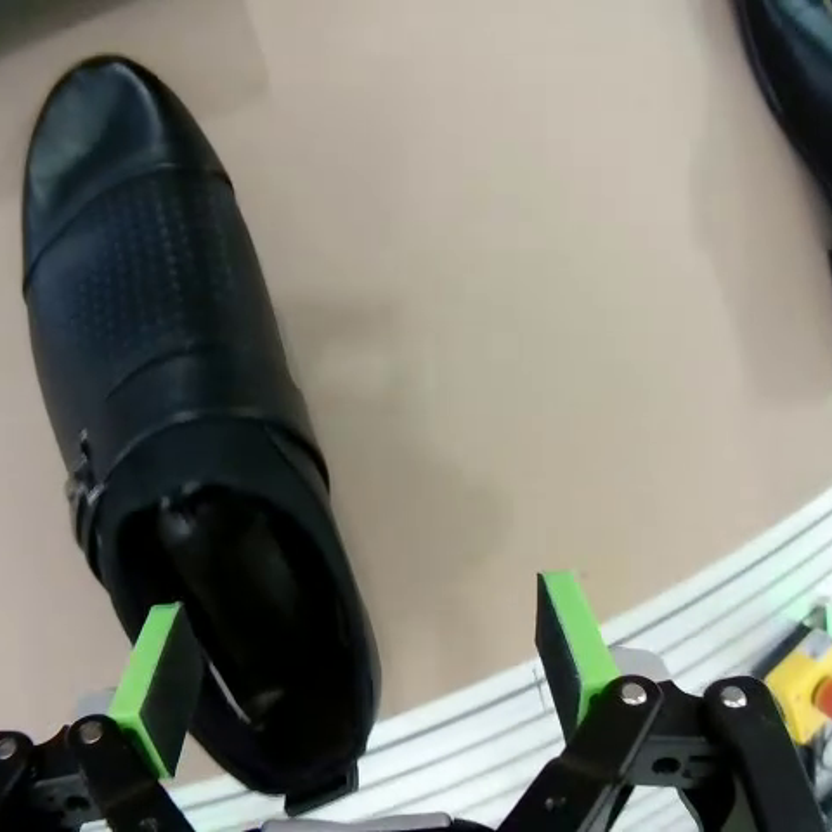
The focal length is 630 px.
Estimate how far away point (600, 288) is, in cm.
26.3
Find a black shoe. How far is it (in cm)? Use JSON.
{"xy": [175, 408], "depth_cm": 15.9}
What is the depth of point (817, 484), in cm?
29.4
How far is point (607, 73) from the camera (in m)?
0.252
